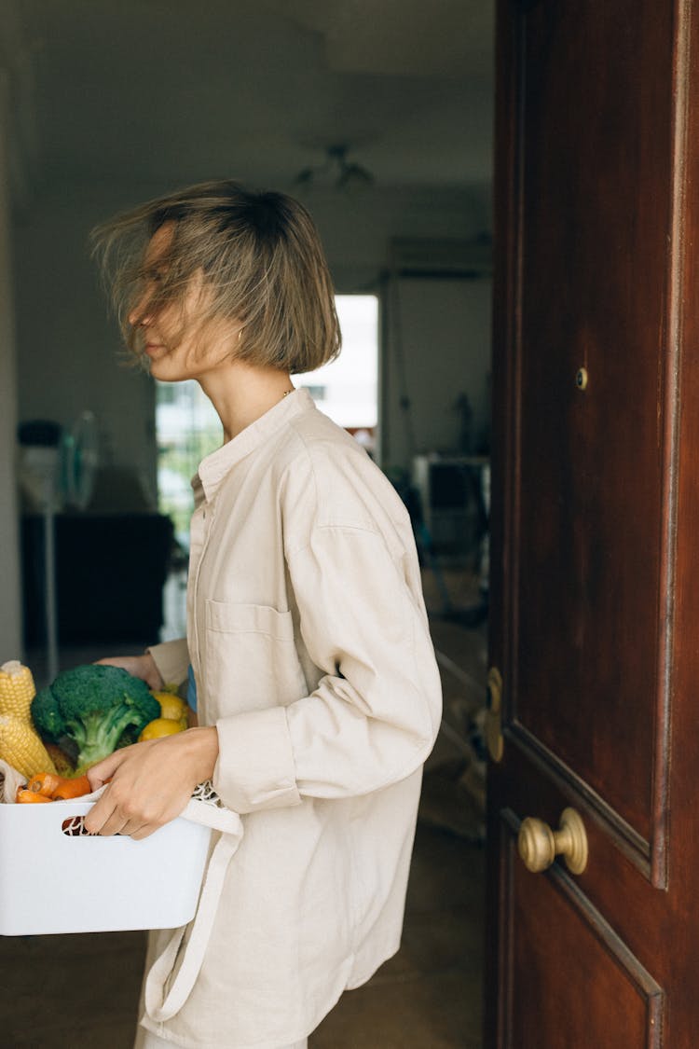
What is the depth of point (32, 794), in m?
0.946
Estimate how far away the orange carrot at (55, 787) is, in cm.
101.1
